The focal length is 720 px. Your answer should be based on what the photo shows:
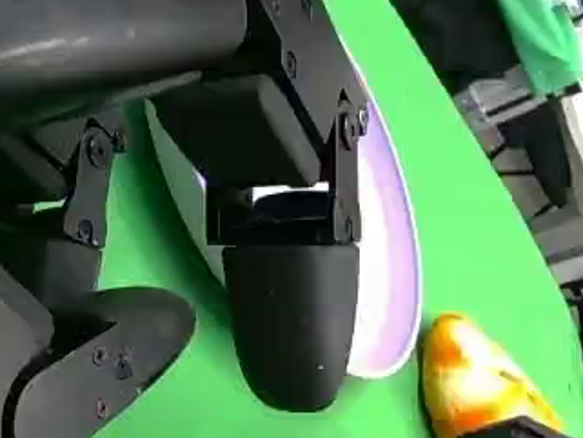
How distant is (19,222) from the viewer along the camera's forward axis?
0.132 meters

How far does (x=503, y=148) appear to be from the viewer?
10.495ft

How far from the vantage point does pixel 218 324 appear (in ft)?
0.794

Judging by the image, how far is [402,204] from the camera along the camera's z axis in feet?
1.247

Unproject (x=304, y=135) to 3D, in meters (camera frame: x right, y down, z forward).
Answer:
(0.002, -0.014, 0.122)

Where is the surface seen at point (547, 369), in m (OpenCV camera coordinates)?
(0.219, 0.131, 0.619)

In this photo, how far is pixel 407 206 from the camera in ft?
1.248

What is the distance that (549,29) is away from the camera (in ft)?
3.206

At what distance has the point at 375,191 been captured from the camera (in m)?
0.383

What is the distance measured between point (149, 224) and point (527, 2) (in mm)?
856

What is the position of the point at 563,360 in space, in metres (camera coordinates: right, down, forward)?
(0.259, 0.136, 0.689)

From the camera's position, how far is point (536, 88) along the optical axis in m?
1.035

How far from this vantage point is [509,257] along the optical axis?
0.654m
